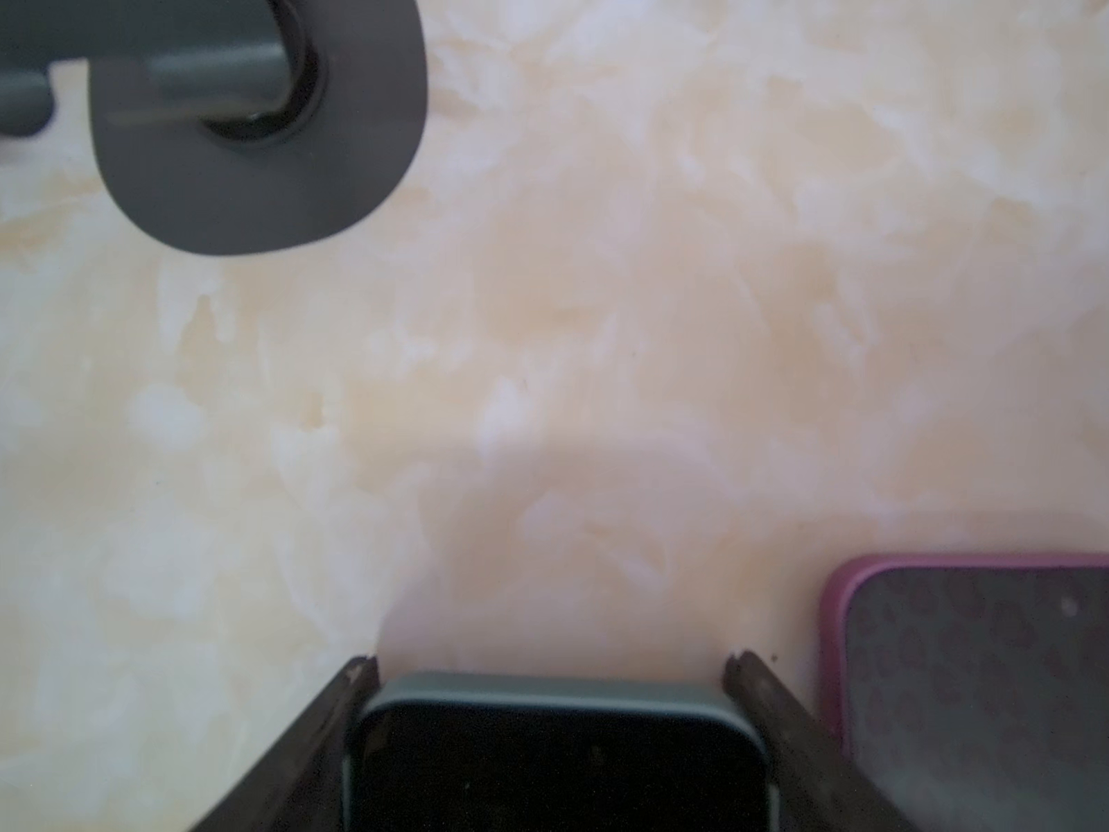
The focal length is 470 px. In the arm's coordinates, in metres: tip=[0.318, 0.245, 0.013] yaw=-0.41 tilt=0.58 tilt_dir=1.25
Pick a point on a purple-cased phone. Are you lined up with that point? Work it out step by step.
Purple-cased phone: pixel (1023, 670)
Going straight down, the gripper lands at: (541, 684)
Offset right in the image ≈ 0.091 m
Offset up in the image ≈ 0.006 m
Image right, in the arm's axes = (cos(yaw), sin(yaw)) = (cos(-0.41), sin(-0.41)) = (0.917, -0.399)
Image up, in the arm's axes = (-sin(yaw), cos(yaw)) = (0.399, 0.917)
Move = offset right × image right + offset up × image up = 0.091 × (0.917, -0.399) + 0.006 × (0.399, 0.917) = (0.086, -0.031) m
Target = tip + move = (0.318, 0.245) + (0.086, -0.031) = (0.404, 0.214) m
Distance to move = √(0.086² + (-0.031)²) = 0.091 m
Lined up (within 0.02 m)? 0.091 ≥ 0.02, so no
